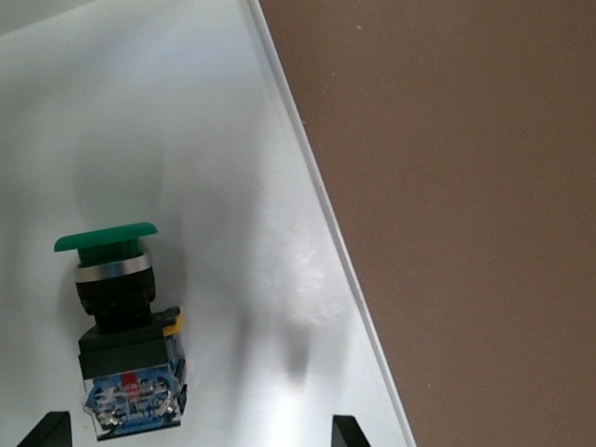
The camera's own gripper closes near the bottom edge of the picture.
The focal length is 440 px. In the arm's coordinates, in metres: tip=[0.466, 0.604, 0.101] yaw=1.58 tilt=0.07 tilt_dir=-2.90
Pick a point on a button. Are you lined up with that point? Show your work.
Button: at (119, 333)
Spot straight below the gripper: (210, 398)
Gap right in the image ≈ -0.031 m
Gap up in the image ≈ 0.035 m
Image right, in the arm's axes = (cos(yaw), sin(yaw)) = (cos(1.58), sin(1.58)) = (-0.009, 1.000)
Image up, in the arm's axes = (-sin(yaw), cos(yaw)) = (-1.000, -0.009)
Move = gap right × image right + gap up × image up = -0.031 × (-0.009, 1.000) + 0.035 × (-1.000, -0.009) = (-0.035, -0.031) m
Target = tip + move = (0.466, 0.604) + (-0.035, -0.031) = (0.431, 0.573) m
Length of the move = √((-0.035)² + (-0.031)²) = 0.047 m
Lined up (within 0.02 m)? 0.047 ≥ 0.02, so no
